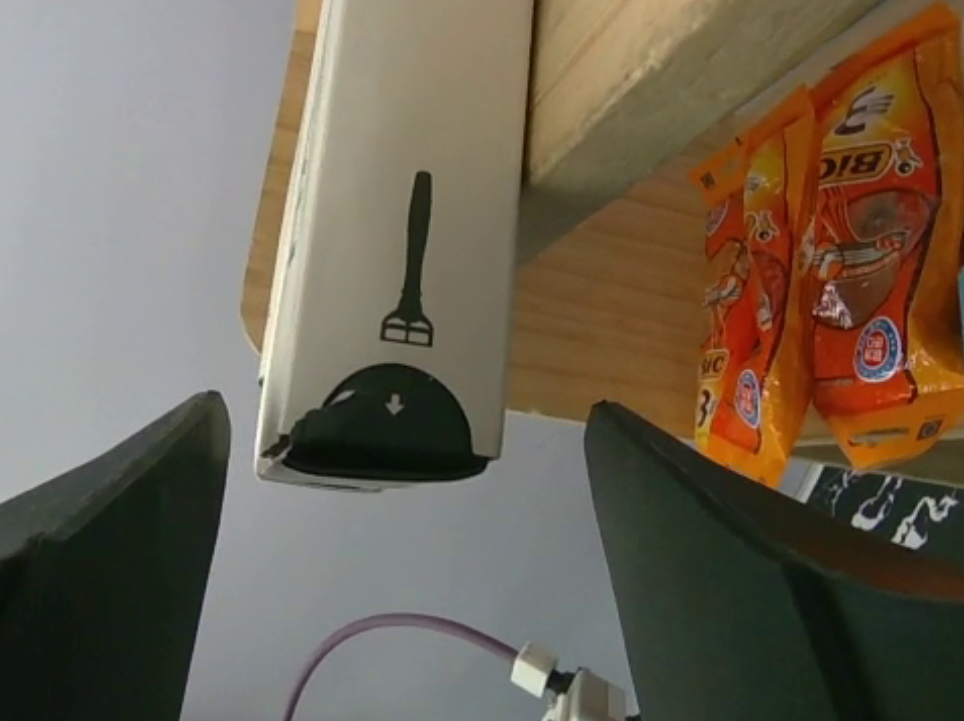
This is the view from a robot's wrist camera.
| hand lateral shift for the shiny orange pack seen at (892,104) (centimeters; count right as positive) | 18.9 |
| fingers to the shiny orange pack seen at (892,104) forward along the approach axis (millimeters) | 171 |
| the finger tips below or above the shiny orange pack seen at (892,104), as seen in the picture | below |
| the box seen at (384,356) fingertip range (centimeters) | 3.6 |
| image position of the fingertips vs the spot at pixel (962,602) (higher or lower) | higher |
